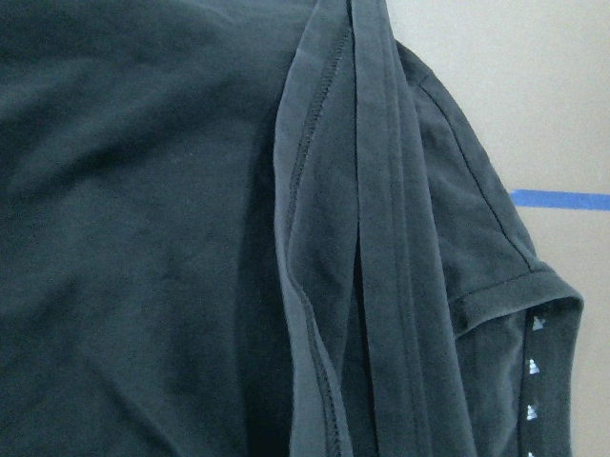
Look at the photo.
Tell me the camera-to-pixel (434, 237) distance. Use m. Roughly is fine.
~0.20m
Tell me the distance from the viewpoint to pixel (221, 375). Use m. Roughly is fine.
~0.18m
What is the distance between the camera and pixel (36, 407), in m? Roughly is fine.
~0.17m
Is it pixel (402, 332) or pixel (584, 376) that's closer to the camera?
pixel (402, 332)
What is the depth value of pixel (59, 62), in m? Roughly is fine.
~0.20m
